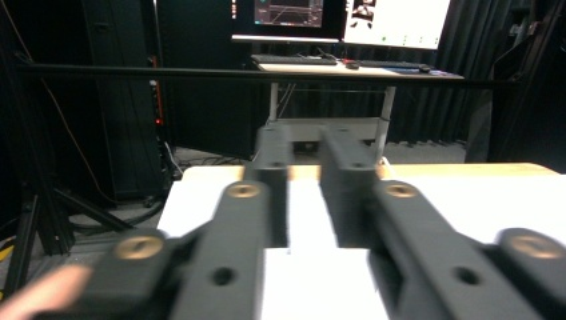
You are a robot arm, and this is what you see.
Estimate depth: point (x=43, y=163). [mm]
1060 millimetres
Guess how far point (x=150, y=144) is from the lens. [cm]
145.5 centimetres
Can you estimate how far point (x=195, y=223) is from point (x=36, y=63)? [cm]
108.9 centimetres
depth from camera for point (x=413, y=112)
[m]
2.749 metres
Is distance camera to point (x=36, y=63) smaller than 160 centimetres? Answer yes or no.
yes
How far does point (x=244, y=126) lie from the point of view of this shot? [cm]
203.6 centimetres
